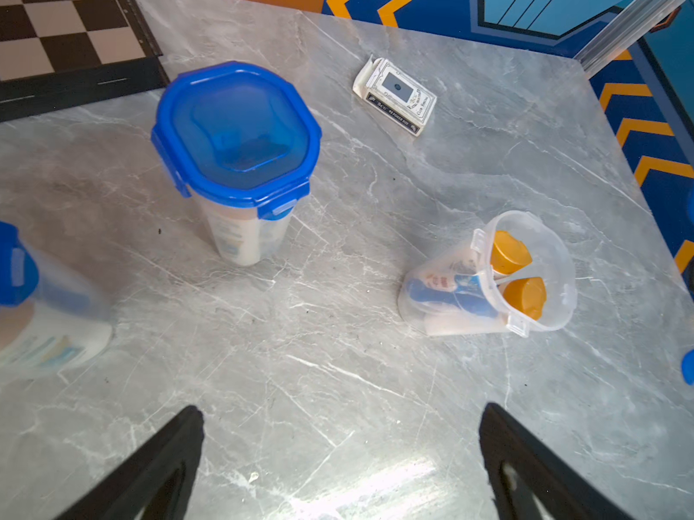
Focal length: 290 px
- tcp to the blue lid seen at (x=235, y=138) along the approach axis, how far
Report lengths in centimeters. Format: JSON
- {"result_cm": 11}
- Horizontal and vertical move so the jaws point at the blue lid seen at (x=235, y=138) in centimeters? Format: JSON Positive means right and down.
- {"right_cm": -6, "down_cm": -7}
